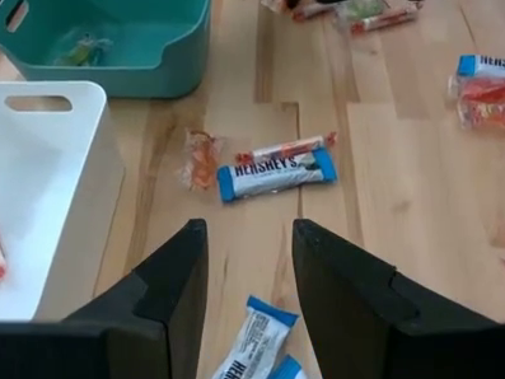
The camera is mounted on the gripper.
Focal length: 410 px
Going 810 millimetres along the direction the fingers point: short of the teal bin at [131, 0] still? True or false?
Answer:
false
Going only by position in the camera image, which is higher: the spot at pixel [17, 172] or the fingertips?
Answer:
the spot at pixel [17, 172]
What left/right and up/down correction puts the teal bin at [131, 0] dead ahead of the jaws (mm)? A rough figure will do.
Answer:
103 millimetres left / 70 millimetres up
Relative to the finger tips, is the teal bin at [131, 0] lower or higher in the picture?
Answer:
higher
